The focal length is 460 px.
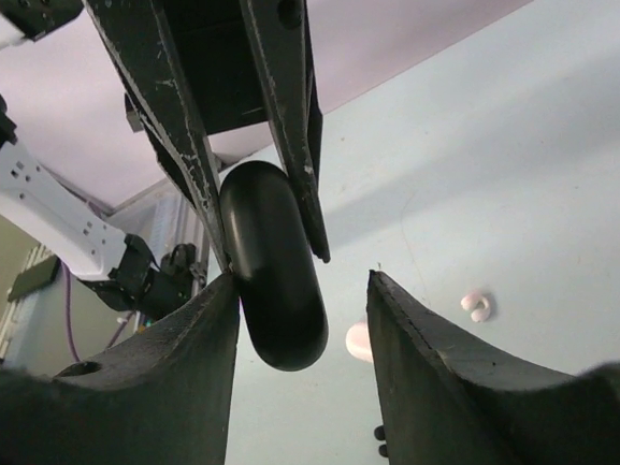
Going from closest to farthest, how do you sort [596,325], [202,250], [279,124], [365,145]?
[279,124], [596,325], [365,145], [202,250]

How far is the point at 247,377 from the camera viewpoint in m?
0.548

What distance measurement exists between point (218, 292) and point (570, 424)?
89 millimetres

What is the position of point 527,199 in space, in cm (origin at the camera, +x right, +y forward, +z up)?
(22.0, 46.8, 3.4)

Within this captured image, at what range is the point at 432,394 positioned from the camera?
75 millimetres

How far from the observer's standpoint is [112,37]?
0.136m

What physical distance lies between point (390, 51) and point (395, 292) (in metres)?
0.687

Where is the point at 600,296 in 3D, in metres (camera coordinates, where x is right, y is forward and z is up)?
(0.243, 0.386, -0.054)

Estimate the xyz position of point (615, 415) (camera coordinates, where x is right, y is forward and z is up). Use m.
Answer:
(0.024, 0.036, -0.014)

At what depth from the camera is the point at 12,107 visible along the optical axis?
76.8 cm

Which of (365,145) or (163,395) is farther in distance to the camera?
(365,145)

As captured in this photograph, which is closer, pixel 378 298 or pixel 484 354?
pixel 484 354

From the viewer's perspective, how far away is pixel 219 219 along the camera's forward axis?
0.148 metres

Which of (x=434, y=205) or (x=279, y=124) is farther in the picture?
(x=434, y=205)

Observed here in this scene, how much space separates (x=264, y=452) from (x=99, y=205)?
69.5 cm

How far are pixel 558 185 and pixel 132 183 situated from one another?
767mm

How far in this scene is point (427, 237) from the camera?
0.511 meters

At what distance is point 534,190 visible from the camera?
470mm

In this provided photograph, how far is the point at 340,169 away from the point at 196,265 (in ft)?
0.856

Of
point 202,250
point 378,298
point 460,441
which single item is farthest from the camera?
point 202,250

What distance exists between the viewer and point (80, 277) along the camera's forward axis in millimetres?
558

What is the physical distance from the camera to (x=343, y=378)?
1.572ft

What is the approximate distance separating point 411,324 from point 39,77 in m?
0.821
